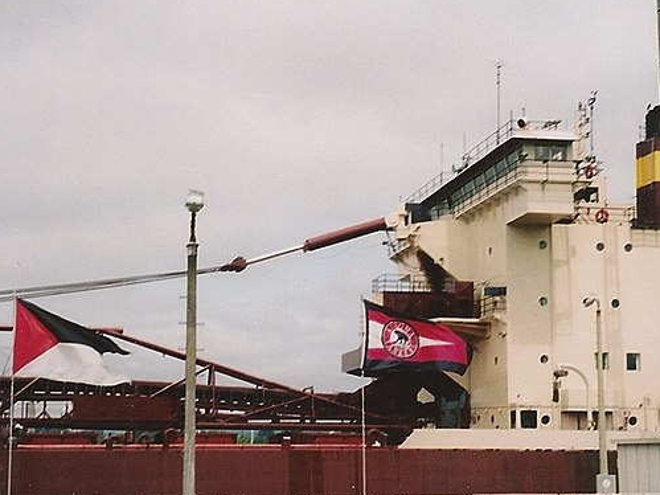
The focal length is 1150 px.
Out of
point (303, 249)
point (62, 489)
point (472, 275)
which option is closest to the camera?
point (303, 249)

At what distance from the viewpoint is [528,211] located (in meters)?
44.9

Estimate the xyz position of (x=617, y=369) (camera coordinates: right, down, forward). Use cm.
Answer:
(1201, 512, 4756)

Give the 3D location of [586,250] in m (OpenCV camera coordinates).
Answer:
(10.84, 0.13, 48.21)

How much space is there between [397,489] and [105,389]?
12.0 metres

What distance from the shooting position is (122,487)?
43.2 metres

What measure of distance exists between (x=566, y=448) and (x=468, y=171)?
42.7ft

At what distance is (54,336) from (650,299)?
34585 mm

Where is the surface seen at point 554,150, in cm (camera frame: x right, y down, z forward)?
(904, -391, 4602)

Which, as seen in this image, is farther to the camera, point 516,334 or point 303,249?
point 516,334

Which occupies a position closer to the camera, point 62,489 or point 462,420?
point 62,489

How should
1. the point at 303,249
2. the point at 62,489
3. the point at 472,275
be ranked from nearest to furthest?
the point at 303,249, the point at 62,489, the point at 472,275

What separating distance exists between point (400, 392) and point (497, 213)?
30.6ft

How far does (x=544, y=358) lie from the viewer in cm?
4696

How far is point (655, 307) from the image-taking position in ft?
158

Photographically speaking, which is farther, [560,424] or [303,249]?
[560,424]

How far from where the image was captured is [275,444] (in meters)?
46.9

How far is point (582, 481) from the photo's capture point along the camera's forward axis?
44231 millimetres

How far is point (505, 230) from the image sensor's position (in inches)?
1857

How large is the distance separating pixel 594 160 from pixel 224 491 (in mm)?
20356

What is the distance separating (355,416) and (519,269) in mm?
9625

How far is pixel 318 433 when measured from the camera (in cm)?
4949

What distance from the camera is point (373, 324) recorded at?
38.3m
